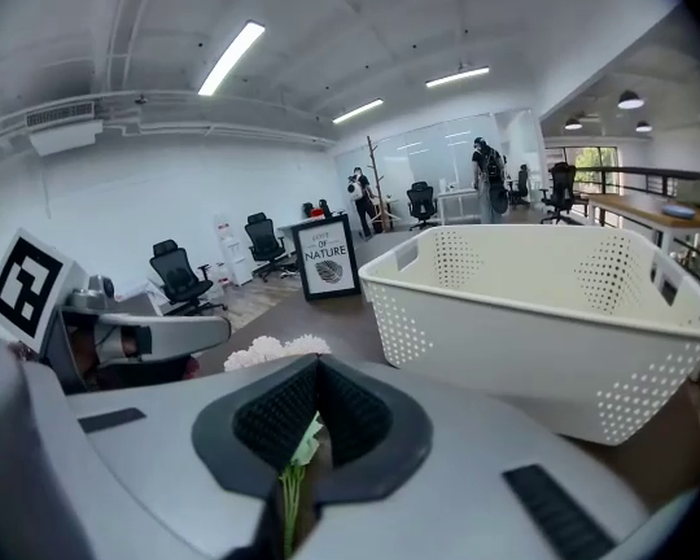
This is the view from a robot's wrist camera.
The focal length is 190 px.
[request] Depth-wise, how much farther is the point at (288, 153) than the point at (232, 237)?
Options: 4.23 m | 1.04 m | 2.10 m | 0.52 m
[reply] 1.04 m
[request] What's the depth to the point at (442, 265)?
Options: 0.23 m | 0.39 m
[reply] 0.39 m
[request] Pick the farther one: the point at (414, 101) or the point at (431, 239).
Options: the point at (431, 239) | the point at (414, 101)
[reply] the point at (414, 101)
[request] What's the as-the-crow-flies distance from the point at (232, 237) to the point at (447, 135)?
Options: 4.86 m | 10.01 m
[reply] 4.86 m
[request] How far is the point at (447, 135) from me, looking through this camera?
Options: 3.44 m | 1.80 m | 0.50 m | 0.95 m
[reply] 3.44 m
